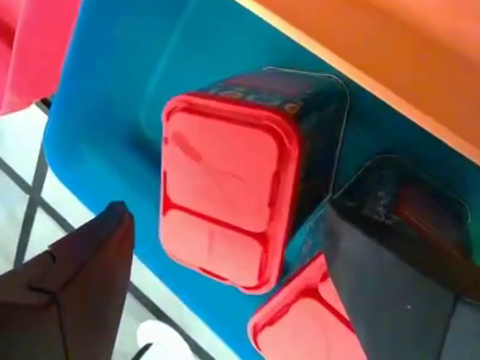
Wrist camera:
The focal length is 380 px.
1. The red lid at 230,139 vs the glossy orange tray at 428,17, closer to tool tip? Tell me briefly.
The red lid.
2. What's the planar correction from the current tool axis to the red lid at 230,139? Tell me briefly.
The gripper should go 0.1 cm right and 2.2 cm up.
